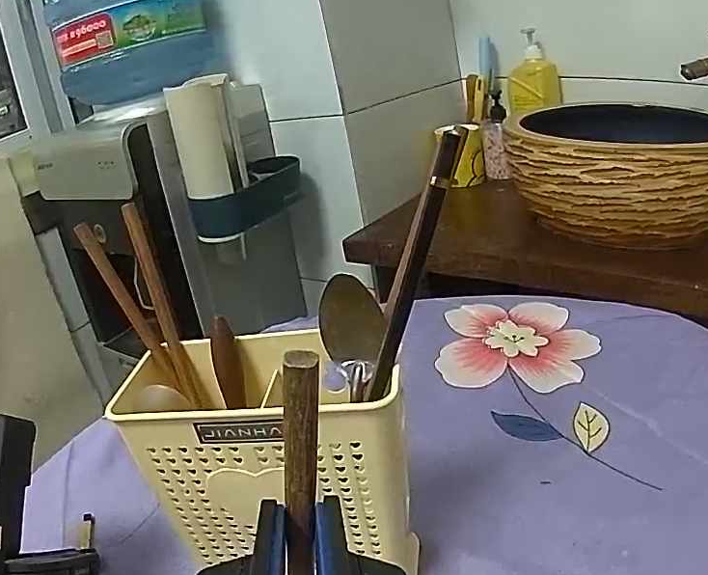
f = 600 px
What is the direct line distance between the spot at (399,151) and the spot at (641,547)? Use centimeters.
roughly 80.8 centimeters
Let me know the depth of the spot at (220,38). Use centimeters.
I'd say 95.4 centimeters.
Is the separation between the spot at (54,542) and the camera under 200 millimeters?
No
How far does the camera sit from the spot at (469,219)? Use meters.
0.900 meters or so.
